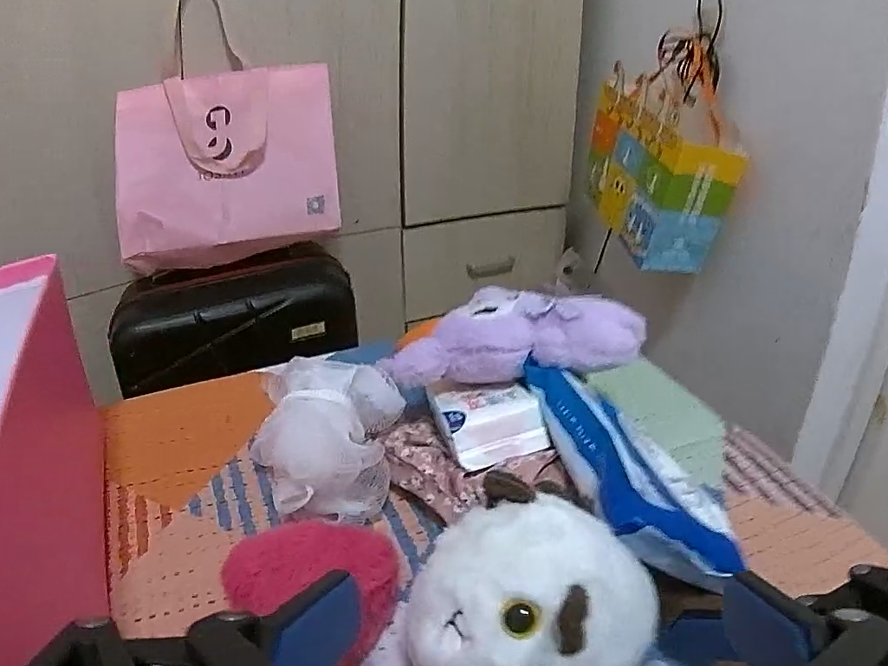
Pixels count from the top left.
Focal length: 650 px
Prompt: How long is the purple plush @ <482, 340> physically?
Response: 4.3 inches

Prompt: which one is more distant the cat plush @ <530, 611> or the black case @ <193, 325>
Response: The black case

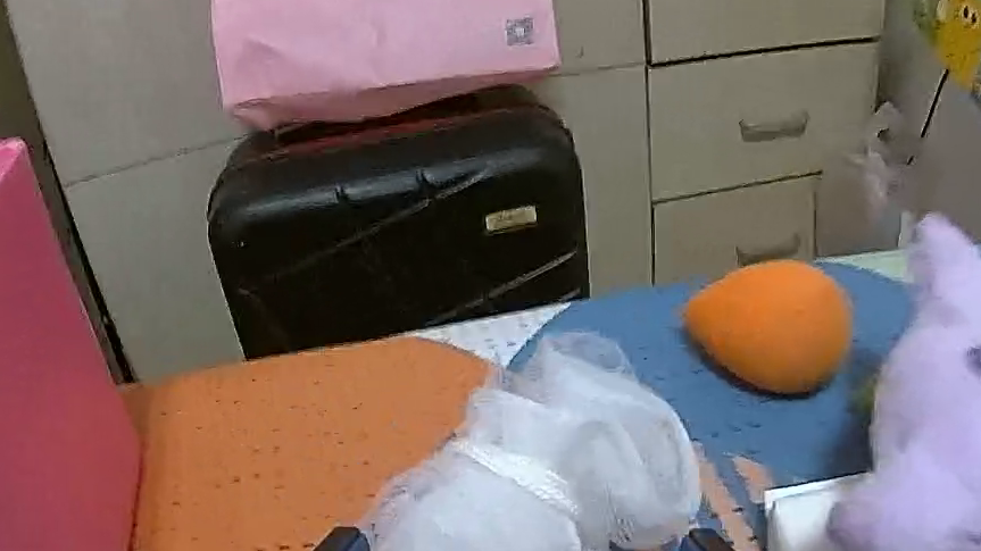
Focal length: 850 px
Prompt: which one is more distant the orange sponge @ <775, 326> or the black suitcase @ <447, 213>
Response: The black suitcase

